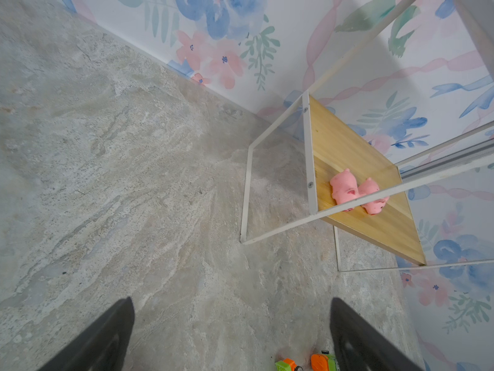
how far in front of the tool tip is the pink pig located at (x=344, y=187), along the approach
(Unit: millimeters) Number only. 168
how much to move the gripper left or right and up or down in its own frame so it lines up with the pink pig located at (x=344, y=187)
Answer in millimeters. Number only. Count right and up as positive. 145, -25
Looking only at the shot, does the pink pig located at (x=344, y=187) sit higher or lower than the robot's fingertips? higher
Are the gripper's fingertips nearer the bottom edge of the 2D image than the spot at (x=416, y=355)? no
